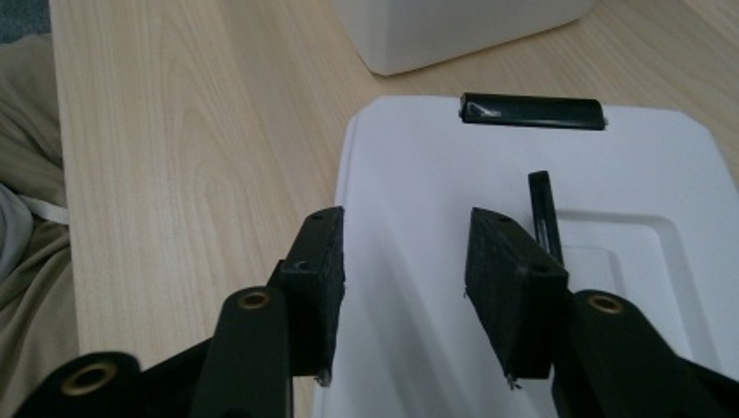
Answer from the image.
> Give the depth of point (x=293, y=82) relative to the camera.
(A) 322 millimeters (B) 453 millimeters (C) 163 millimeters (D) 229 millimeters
D
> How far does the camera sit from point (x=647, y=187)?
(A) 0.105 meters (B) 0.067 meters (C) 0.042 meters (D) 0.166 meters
D
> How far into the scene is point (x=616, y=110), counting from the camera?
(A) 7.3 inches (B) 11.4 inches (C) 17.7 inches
A
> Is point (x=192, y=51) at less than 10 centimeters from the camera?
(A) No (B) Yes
A
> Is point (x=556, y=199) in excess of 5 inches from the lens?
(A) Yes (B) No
A
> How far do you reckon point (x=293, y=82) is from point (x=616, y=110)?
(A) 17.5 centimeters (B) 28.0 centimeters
A
